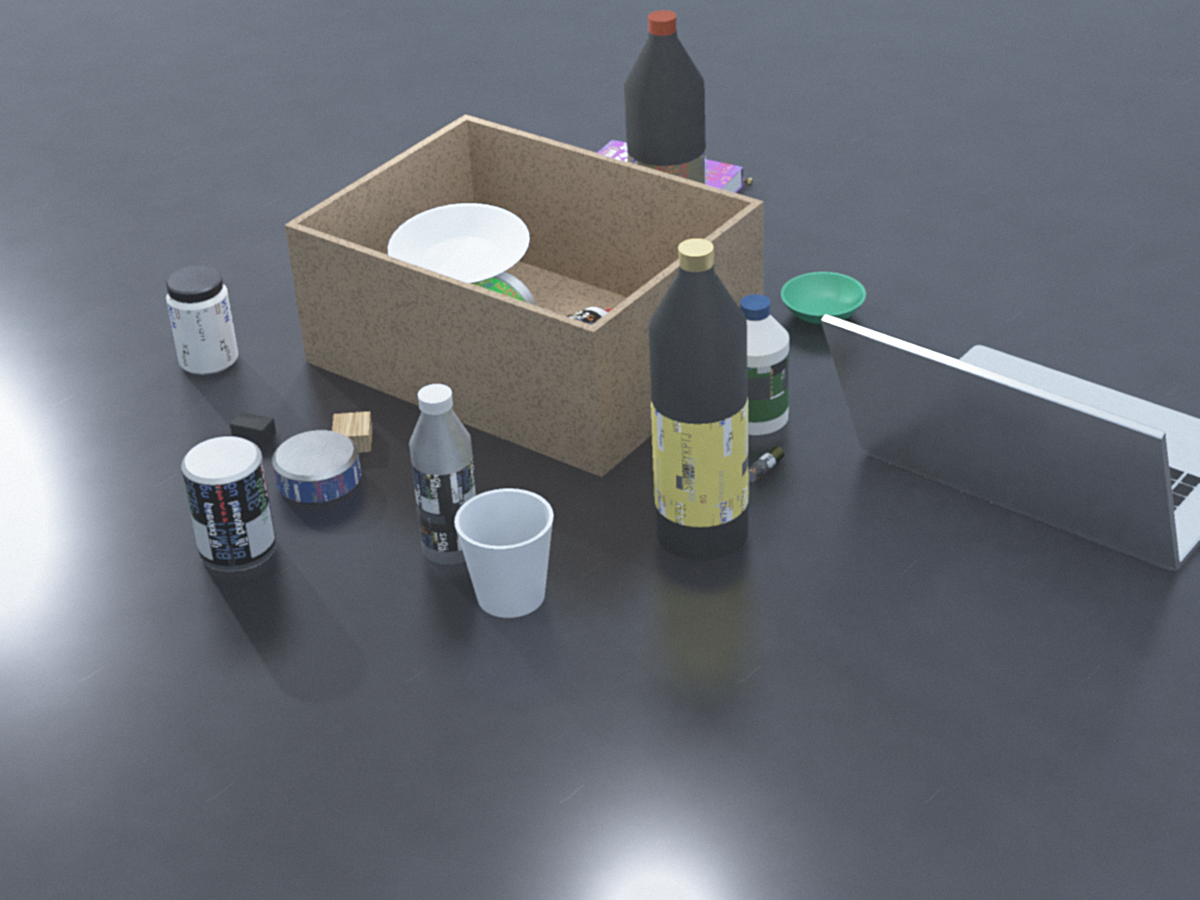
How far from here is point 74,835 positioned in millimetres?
1648

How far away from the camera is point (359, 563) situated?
75.68 inches

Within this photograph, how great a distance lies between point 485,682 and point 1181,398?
0.803 m

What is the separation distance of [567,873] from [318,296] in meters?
0.793

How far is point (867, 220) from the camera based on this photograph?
2.416 m

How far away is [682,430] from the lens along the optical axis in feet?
5.970

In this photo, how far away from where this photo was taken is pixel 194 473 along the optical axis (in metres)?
1.865

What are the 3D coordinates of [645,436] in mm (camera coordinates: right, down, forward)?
(46, -14, 2064)

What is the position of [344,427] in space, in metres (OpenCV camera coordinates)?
(-0.261, -0.023, 2.073)

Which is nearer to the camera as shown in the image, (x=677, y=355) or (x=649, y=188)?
(x=677, y=355)

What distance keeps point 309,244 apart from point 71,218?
1.772 ft

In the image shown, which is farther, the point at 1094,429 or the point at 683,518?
the point at 683,518

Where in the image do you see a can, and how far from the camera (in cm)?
[229,504], 187.1 cm

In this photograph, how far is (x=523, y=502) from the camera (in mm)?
1855

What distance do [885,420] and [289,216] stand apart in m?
0.891

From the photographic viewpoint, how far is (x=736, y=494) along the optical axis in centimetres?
187.3

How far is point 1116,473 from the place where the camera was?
1.774 m

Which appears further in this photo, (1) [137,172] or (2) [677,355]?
(1) [137,172]
